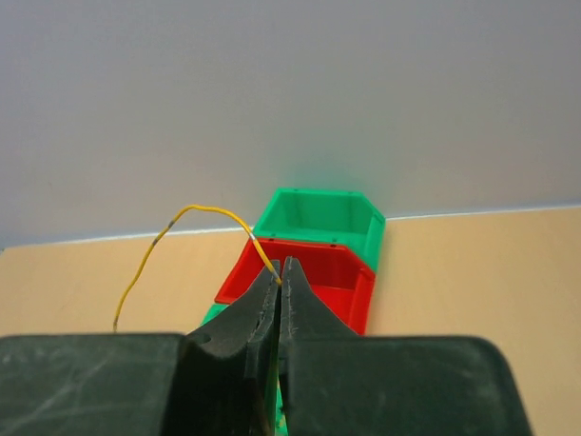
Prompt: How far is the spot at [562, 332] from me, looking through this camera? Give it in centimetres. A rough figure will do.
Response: Roughly 43 centimetres.

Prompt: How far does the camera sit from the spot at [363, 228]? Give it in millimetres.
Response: 601 millimetres from the camera.

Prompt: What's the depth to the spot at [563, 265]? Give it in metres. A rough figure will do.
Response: Approximately 0.51 metres.

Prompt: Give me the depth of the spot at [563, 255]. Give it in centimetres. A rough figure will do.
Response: 52 centimetres, roughly.

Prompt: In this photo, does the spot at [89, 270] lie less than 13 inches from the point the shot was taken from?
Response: No.

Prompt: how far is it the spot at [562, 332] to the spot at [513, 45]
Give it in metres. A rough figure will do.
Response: Roughly 0.36 metres.

